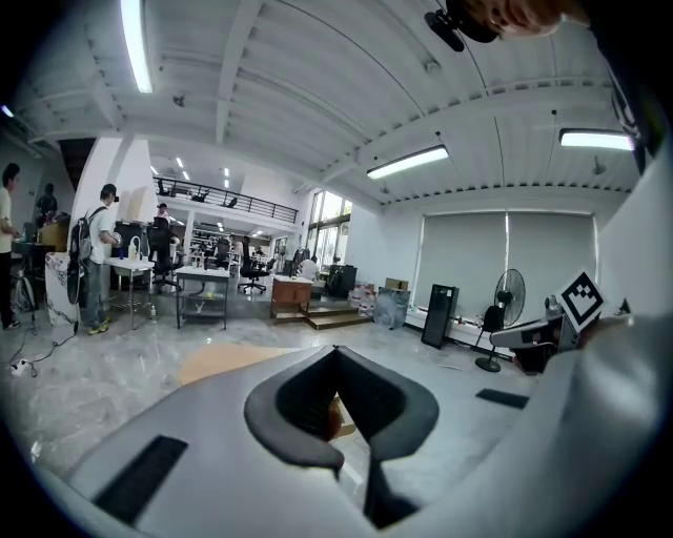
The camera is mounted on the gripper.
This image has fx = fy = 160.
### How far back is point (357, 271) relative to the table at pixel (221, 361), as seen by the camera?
about 4.01 m

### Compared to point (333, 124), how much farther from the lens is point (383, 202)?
about 2.30 m

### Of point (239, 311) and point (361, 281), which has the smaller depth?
point (239, 311)

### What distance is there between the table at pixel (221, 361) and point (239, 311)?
about 1.92 m

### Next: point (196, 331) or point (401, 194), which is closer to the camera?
point (196, 331)

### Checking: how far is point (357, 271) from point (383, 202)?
about 2.12 m

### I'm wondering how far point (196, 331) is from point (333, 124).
about 3.28 m

